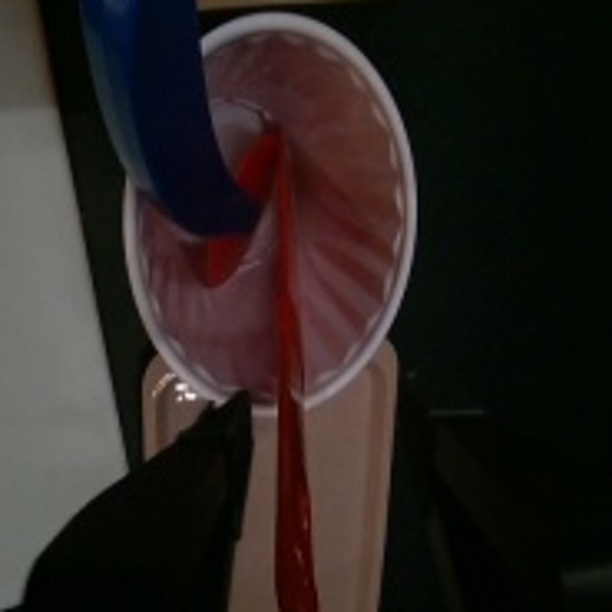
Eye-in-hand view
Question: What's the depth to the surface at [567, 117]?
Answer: Measured from the camera, the surface at [567, 117] is 33.8 cm away.

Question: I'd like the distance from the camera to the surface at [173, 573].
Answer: The camera sees the surface at [173, 573] at a depth of 7.5 cm.

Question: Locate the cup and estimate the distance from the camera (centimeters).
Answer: [355, 176], 22.1 cm

